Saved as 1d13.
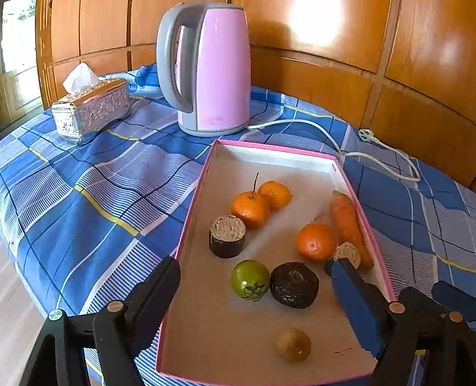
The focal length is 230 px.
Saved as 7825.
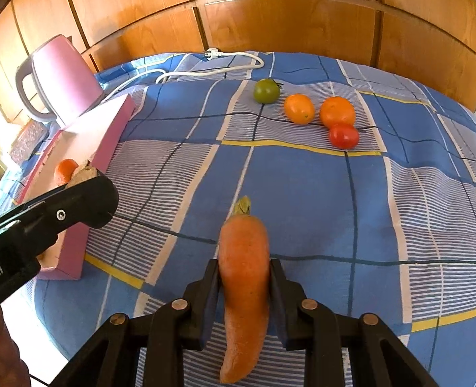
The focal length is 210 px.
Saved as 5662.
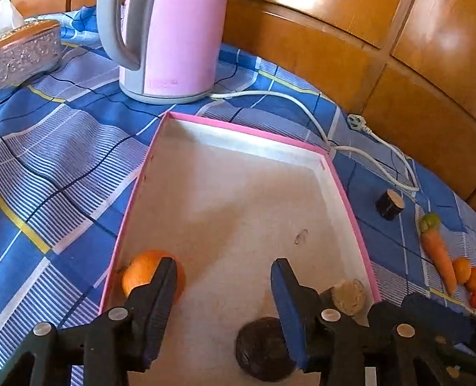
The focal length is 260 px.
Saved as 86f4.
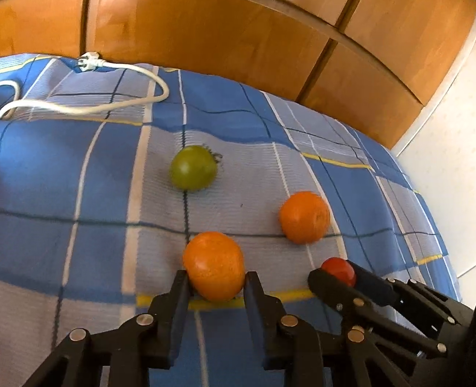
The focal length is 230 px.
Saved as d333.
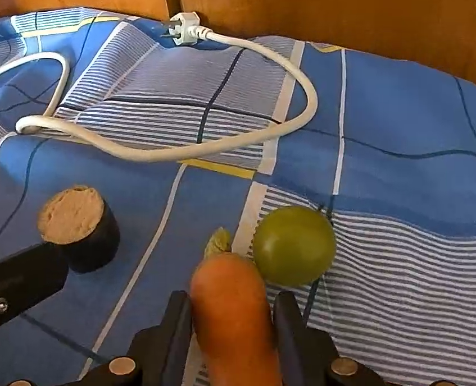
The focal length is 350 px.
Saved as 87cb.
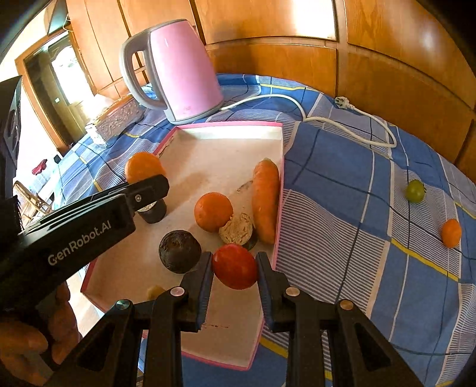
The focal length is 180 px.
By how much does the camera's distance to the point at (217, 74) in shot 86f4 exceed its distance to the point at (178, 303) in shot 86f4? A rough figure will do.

243 mm

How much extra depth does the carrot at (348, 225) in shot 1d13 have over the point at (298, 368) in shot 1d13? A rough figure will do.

93 mm

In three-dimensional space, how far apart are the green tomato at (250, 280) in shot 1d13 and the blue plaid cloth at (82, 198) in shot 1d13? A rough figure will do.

241 mm

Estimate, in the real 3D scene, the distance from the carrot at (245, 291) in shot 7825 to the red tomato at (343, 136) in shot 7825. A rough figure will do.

160 mm

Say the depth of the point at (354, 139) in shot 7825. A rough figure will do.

171 mm

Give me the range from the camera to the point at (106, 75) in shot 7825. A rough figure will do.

452 mm

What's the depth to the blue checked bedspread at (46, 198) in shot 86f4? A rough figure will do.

113 mm

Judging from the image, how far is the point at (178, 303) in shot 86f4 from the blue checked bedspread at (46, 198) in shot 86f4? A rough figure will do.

119 mm

